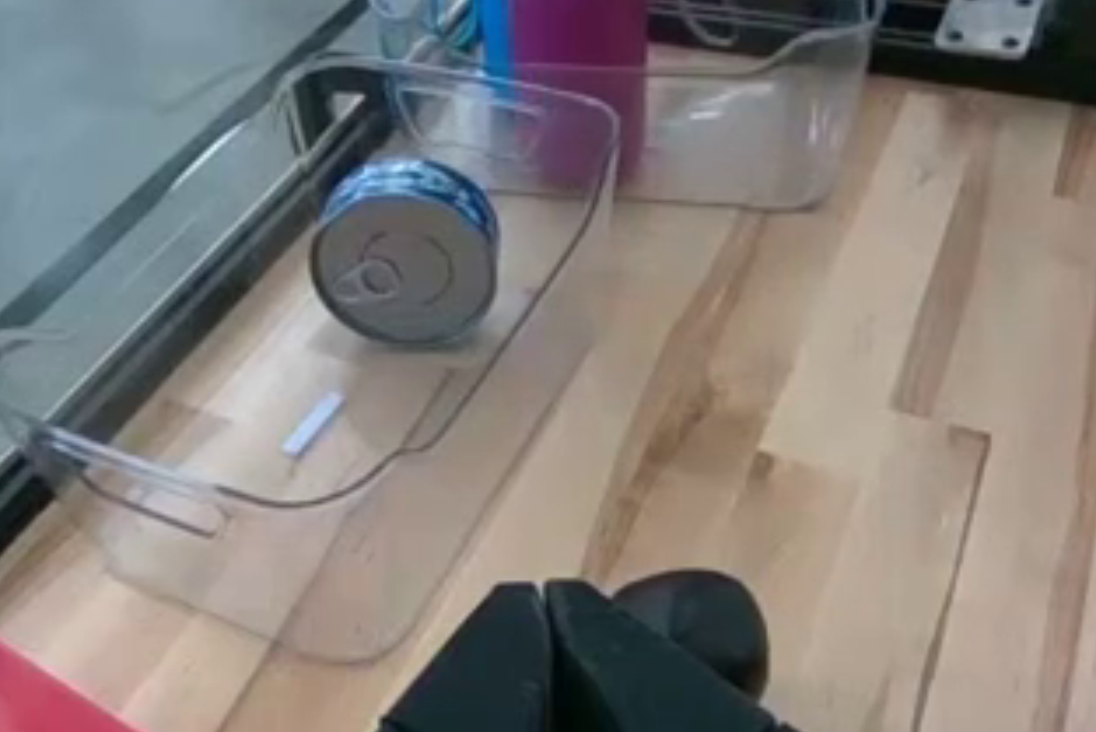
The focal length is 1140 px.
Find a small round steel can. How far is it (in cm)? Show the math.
Position in the image: (404, 260)
Endpoints: (406, 159), (406, 344)
Size in the image = 344 - 159 = 185 px
Physical size ~ 8.7 cm
Depth = focal length * physical size / size in the image = 1140 * 8.7 / 185 = 53.6 cm
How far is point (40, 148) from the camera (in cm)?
239.3
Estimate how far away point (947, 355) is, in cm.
51.1
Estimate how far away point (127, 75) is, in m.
2.581
